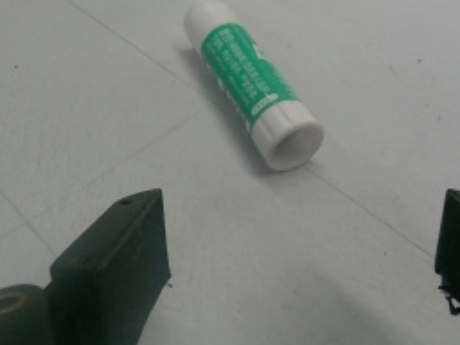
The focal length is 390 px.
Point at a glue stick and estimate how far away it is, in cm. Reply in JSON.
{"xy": [284, 130], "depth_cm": 14.5}
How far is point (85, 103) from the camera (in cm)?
18.0
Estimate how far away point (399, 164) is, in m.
0.17
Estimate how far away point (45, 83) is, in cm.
18.6
